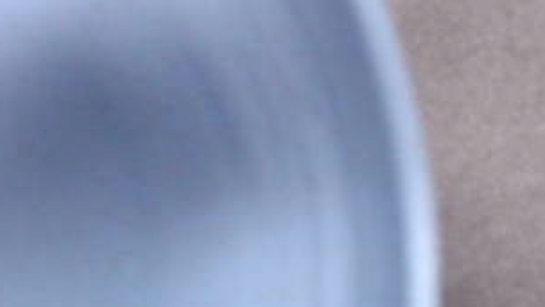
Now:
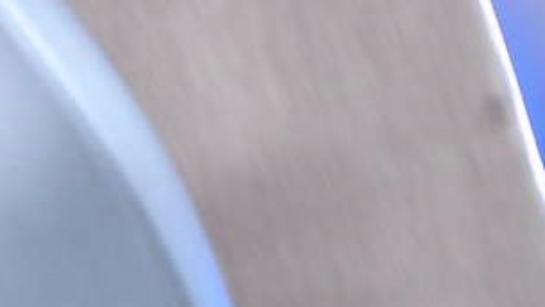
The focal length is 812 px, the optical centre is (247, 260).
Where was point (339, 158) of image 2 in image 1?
out of view
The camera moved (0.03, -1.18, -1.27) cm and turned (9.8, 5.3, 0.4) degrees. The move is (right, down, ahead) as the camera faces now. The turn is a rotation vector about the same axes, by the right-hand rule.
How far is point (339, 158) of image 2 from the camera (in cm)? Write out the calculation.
Match in image 1: out of view, so can't triangulate
Depth ~ 30.3 cm
